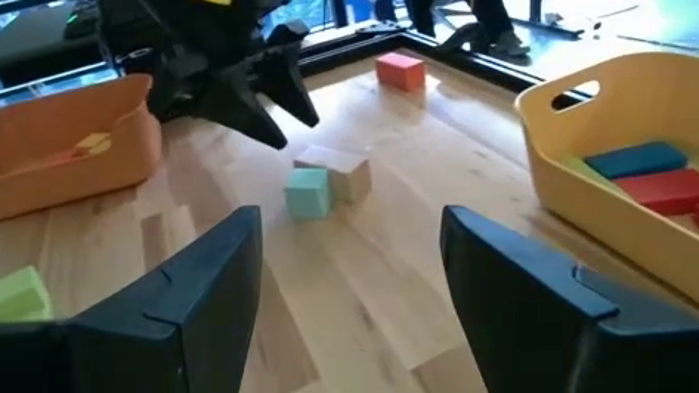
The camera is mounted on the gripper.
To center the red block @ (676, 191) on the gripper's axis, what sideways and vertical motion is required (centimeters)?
22.9 to the right, then 8.4 down
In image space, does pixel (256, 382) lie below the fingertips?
yes
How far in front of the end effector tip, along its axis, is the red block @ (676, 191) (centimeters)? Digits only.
18.8
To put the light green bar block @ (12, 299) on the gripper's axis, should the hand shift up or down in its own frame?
down
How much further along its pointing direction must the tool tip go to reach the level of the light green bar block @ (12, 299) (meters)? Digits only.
0.172
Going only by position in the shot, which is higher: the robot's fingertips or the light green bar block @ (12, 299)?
the robot's fingertips
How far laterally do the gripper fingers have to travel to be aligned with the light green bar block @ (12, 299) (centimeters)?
21.6 to the left
